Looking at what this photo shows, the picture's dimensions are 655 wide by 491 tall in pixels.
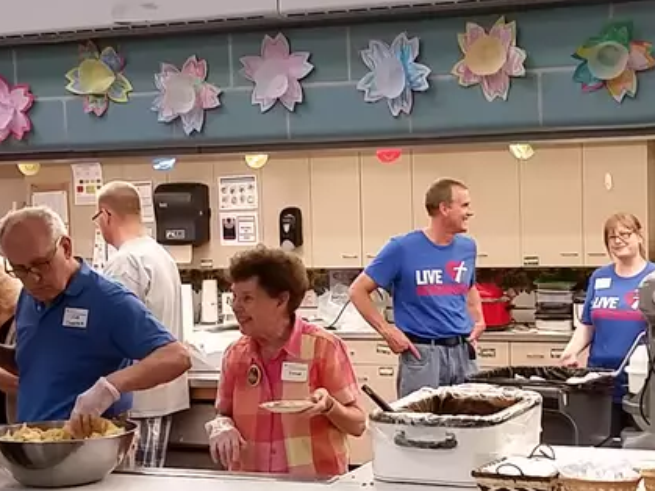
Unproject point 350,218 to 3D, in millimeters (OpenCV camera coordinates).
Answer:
(152, -173, 7625)

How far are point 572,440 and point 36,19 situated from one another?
2.72 metres

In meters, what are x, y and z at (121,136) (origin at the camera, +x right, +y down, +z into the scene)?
(-0.51, -0.27, 3.01)

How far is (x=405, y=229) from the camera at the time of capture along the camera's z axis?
746 centimetres

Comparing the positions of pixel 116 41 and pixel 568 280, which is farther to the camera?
pixel 568 280

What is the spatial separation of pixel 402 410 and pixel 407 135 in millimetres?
930

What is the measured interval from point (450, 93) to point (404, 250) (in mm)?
3033

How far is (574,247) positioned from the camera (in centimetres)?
712

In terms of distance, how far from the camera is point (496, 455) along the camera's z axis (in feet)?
9.81

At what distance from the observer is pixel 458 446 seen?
2.97 m

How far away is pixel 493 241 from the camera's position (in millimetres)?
7319

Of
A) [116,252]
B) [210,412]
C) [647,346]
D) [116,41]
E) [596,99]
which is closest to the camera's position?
[596,99]

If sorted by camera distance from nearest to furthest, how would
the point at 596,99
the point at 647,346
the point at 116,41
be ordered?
the point at 596,99
the point at 116,41
the point at 647,346

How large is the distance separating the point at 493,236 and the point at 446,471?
4.44 meters

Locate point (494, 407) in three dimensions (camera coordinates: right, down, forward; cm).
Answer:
(46, 45, 328)

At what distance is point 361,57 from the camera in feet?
9.01

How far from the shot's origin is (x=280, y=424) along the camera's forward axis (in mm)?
3475

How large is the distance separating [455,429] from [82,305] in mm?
1175

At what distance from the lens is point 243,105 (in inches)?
113

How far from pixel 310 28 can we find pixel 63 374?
1.33 m

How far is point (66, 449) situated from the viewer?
3.11 meters

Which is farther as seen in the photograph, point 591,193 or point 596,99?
point 591,193

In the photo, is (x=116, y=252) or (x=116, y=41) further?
(x=116, y=252)
